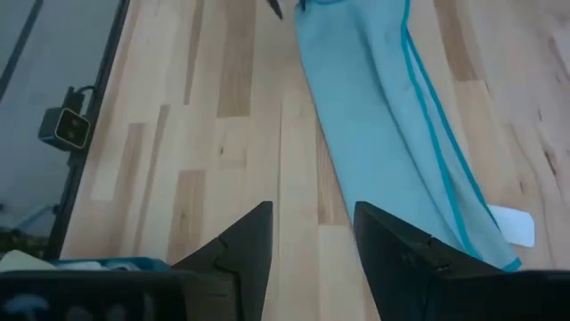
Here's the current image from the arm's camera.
Suppose I mirror this picture across its vertical axis. Would the white tag at column 515, row 222 then appear on the left or right? Answer in JSON. -> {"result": "left"}
To centre the cloth at column 398, row 160 in the frame, would a right or left pan of the camera help? Answer in JSON. -> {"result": "right"}
